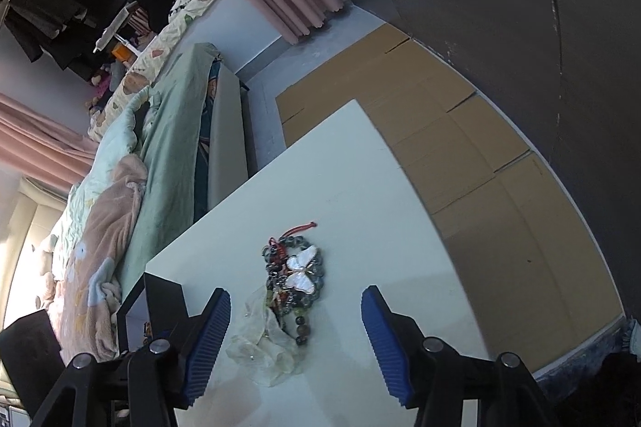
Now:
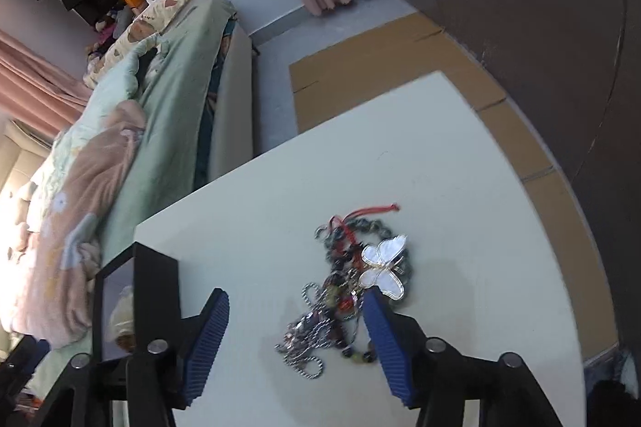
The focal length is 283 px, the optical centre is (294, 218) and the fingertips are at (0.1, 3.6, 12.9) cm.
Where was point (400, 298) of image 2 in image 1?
[313, 293]
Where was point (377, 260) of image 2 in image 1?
[297, 266]
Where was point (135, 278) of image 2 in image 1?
[148, 304]
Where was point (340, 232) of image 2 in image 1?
[275, 249]
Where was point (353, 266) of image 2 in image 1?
[283, 273]
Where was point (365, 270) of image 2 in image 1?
[290, 275]
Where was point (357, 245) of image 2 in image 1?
[286, 257]
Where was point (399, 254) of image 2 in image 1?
[311, 260]
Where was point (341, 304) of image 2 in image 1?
[276, 302]
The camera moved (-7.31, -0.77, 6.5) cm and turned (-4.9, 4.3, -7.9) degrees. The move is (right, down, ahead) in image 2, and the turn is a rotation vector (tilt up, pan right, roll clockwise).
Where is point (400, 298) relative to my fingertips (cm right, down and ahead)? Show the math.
Same point in image 1: (313, 293)
Lens distortion: too large to triangulate
Depth ≈ 15.8 cm
Right of the camera ≈ 6.5 cm
Down from the camera ≈ 4.8 cm
Offset = (right, down, depth) − fingertips = (6.5, 4.8, 15.8) − (0.1, 3.6, 12.9) = (6.4, 1.2, 2.9) cm
Would the fingertips close on that exact spot? no
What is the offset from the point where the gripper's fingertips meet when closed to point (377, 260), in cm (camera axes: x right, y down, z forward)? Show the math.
Same point in image 1: (297, 266)
Lens distortion: small
With the camera's turn undone = (297, 266) rotated by (4.9, -4.3, 7.9) degrees = (271, 240)
Disparity in x = 271 − 377 = -106 px
Pixels from centre = 271 − 294 = -23 px
Depth = (focal length × move right − pixels from centre × move ahead) / disparity = (283 × (-7.31) − (-23) × 6.5) / (-106) = (-2068.73 − (-149.5)) / (-106) = -1919.23 / (-106) = 18.1 cm
Right of the camera ≈ 5.6 cm
Down from the camera ≈ 2.7 cm
Offset = (right, down, depth) − fingertips = (5.6, 2.7, 18.1) − (0.1, 3.6, 12.9) = (5.5, -0.9, 5.2) cm
Would the fingertips close on that exact spot? no
